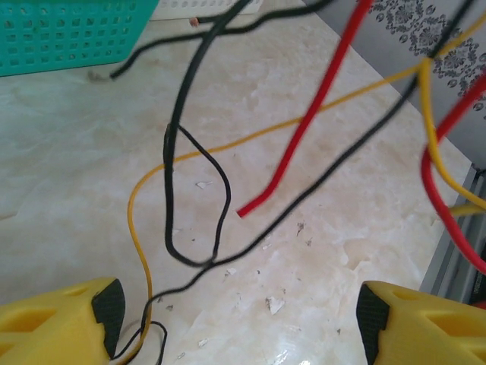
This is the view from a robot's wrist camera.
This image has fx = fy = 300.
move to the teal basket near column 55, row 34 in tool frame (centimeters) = left by 13.8, up by 7.6, forward by 17.6
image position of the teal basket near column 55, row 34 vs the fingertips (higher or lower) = higher
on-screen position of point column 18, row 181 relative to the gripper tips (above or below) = above
